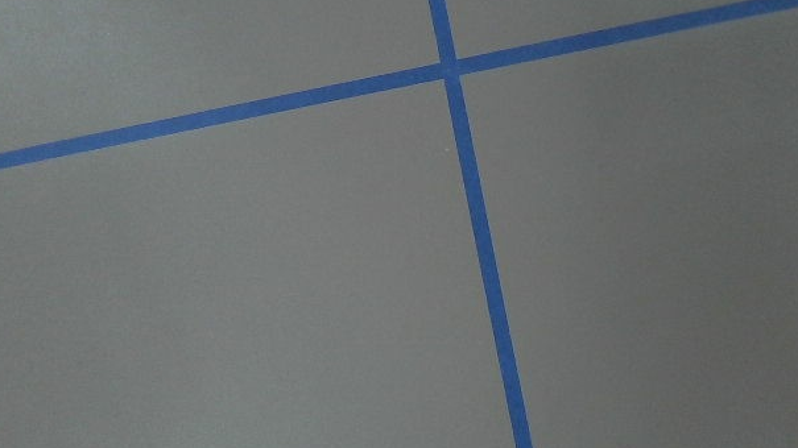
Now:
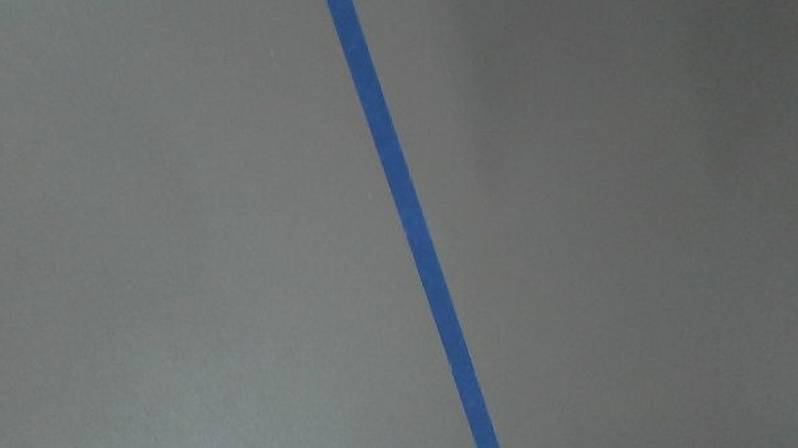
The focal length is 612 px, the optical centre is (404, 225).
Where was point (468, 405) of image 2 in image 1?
out of view
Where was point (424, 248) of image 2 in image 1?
[511, 385]
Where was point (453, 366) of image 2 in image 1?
out of view
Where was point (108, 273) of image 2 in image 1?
[284, 372]
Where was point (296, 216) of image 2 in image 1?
[423, 350]
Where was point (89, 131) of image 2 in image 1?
[292, 272]
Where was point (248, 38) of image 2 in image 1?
[410, 226]
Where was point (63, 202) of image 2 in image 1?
[264, 318]
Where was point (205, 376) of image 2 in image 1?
out of view
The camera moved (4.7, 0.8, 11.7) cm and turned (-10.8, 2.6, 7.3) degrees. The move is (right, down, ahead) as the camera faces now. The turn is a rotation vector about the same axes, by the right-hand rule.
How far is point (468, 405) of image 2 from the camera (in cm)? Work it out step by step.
Match in image 1: out of view, so can't triangulate
Depth by eye ≈ 28.3 cm
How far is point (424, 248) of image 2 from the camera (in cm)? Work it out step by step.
Match in image 1: (511, 385)
Lens distortion: small
With the camera's turn undone = (511, 385) rotated by (10.8, -2.6, -7.3) degrees = (492, 253)
Disparity in x = 492 - 424 = 68 px
Pixels from centre = 492 - 404 = 88 px
Depth = (focal length * move right - pixels from centre * move ahead) / disparity = (612 * 4.7 - 88 * 11.7) / 68 = (2876.4 - 1029.6) / 68 = 1846.8 / 68 = 27.2 cm
